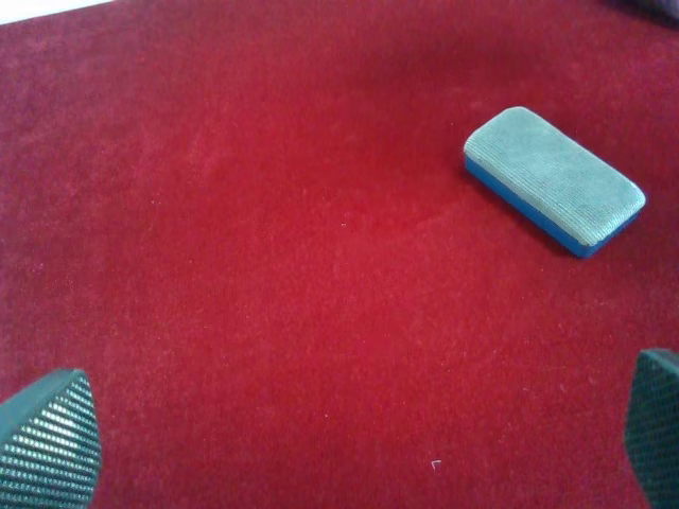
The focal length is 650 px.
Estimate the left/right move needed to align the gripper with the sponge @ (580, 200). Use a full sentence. The left/right displacement of the sponge @ (580, 200) relative to the tool tip is 145 mm to the right.
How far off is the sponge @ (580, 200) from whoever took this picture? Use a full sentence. Along the camera's viewing axis, the sponge @ (580, 200) is 397 mm out.
